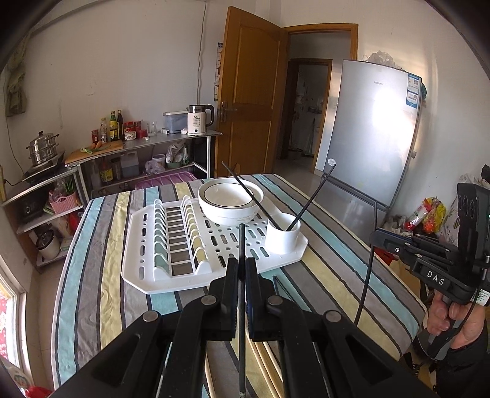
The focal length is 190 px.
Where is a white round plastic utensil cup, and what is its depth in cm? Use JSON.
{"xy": [279, 242], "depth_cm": 36.6}
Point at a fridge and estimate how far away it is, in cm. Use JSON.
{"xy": [378, 108], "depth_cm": 67.4}
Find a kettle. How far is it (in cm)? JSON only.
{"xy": [196, 116], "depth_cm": 122.3}
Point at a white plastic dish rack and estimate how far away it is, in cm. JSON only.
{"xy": [176, 249], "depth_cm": 37.3}
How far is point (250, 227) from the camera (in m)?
0.46
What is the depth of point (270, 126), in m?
1.83
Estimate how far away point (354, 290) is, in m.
0.32
